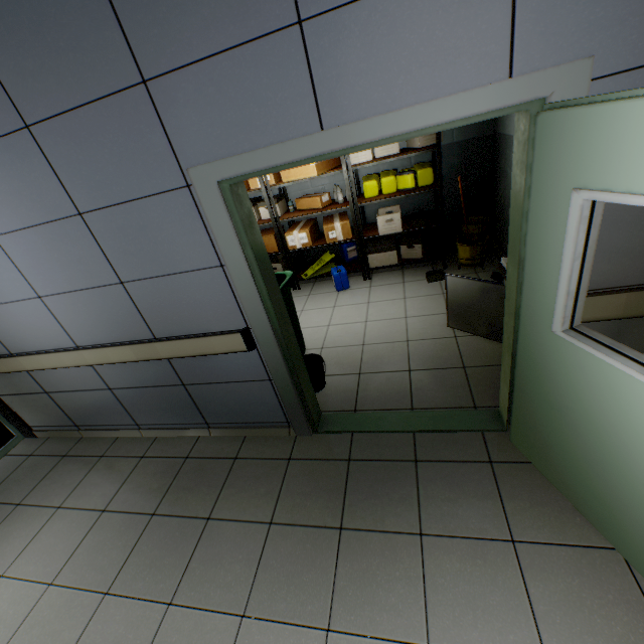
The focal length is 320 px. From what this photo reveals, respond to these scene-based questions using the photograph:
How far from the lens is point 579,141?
1.18 meters

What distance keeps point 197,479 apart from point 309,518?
107cm

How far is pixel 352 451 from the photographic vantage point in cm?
257

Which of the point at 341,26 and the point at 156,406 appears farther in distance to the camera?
the point at 156,406

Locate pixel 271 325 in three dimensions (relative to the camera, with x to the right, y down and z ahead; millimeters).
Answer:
(-353, 24, 2234)

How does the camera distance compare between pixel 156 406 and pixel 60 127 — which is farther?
pixel 156 406

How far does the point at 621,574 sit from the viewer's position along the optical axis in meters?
1.60

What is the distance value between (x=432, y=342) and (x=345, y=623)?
8.16ft

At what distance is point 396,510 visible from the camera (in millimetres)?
2107

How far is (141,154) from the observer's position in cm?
177

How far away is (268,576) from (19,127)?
2986 millimetres

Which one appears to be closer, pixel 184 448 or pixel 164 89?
pixel 164 89

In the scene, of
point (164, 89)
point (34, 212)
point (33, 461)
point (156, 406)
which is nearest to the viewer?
point (164, 89)

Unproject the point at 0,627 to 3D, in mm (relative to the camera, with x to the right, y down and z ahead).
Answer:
(-2073, 1969, 2076)

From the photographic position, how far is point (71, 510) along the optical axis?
2.72 meters

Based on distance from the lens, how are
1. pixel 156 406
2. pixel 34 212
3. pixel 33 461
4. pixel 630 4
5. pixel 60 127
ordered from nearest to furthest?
pixel 630 4 → pixel 60 127 → pixel 34 212 → pixel 156 406 → pixel 33 461

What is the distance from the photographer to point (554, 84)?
51.2 inches

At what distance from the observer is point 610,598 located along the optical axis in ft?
5.06

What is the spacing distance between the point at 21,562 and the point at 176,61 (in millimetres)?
3540

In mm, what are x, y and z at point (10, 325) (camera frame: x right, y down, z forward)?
(-2667, 30, 2758)

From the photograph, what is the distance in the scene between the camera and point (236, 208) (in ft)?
6.04

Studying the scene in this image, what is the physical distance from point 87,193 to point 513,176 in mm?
2435

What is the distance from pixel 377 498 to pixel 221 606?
1.12m
